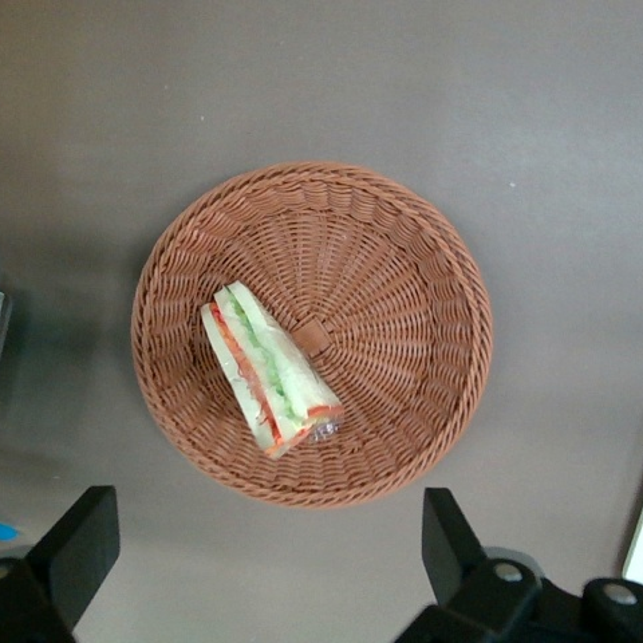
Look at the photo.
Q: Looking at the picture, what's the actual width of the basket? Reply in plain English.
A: Somewhere near 0.292 m.
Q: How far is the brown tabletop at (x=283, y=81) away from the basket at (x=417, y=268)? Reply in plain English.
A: 0.191 m
